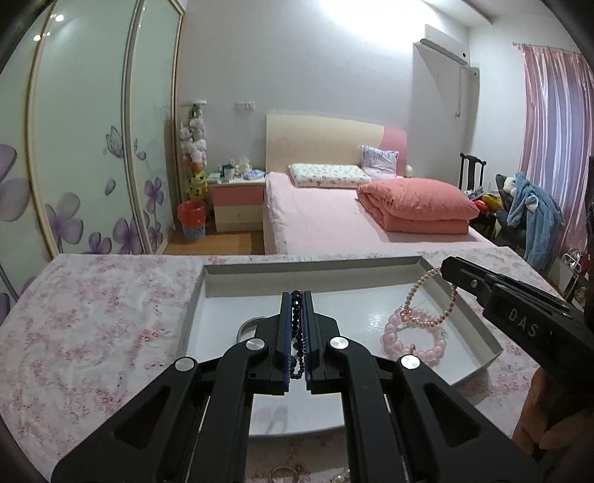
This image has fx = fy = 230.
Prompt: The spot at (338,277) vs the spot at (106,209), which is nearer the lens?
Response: The spot at (338,277)

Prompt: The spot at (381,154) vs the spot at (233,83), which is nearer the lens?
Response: The spot at (233,83)

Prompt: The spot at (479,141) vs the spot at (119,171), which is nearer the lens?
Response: The spot at (119,171)

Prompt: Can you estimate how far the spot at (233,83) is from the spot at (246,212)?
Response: 4.0 feet

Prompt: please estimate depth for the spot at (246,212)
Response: 6.3 feet

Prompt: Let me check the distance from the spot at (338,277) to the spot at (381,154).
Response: 6.8 feet

